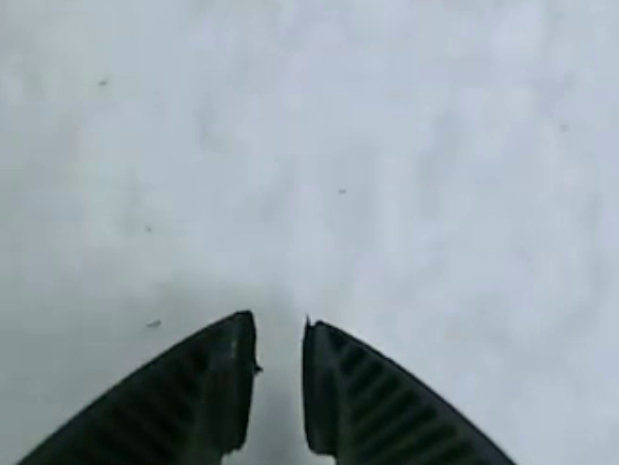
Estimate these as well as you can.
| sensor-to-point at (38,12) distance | 6.5 inches. |
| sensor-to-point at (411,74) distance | 6.3 inches. |
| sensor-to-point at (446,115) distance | 6.3 inches. |
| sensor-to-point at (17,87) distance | 6.5 inches. |
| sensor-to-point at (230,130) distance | 6.4 inches. |
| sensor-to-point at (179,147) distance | 6.4 inches. |
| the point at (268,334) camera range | 6.2 inches. |
